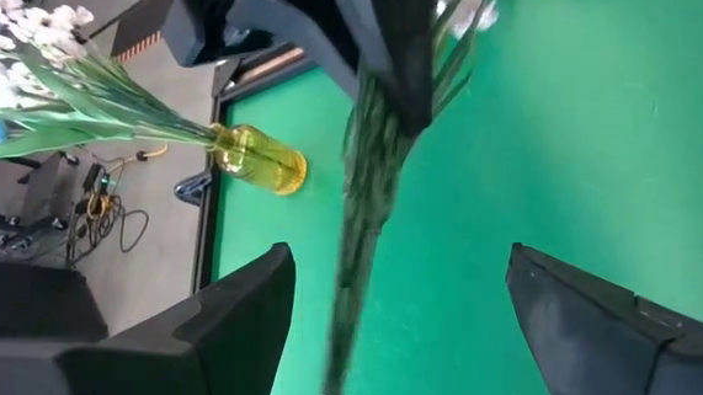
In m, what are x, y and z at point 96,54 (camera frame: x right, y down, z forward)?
(-0.238, -0.134, 0.377)

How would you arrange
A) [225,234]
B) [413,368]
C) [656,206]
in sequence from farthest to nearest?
[225,234] → [413,368] → [656,206]

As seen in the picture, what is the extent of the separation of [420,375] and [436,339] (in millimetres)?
37

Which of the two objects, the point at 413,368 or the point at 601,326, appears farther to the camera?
the point at 413,368

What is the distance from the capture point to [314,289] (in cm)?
46.7

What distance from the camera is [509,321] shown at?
1.126 ft

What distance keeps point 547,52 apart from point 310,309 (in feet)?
1.23

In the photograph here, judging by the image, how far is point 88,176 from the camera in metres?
2.79

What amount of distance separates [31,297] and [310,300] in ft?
7.61

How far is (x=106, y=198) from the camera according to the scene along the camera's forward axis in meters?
2.58

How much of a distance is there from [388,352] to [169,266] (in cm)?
192.3

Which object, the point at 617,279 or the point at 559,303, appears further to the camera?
the point at 617,279

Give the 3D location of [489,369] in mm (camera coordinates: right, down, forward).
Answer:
(120, 149, 341)

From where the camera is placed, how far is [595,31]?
0.37m

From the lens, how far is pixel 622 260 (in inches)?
12.16

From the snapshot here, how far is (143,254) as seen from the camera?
7.258ft

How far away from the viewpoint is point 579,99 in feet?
1.19

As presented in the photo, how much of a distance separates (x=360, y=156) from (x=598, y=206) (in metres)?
0.29

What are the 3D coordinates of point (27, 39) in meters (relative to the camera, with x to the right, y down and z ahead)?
(-0.266, -0.130, 0.334)

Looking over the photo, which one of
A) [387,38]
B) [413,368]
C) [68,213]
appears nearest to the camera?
[387,38]

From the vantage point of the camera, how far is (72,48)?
35.8cm

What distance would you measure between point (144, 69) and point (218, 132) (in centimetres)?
283.9

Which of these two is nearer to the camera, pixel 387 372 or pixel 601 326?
pixel 601 326
